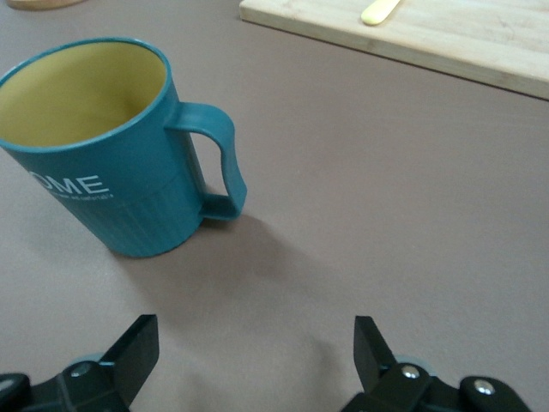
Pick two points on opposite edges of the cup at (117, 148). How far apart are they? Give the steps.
Actual size ≈ 7.8 cm
Edges: (64, 205), (174, 89)
Apparent size = sqrt((174 - 64)^2 + (205 - 89)^2) = 160 px
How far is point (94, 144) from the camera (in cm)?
12.8
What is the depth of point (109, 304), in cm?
19.0
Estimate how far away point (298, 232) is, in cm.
21.1
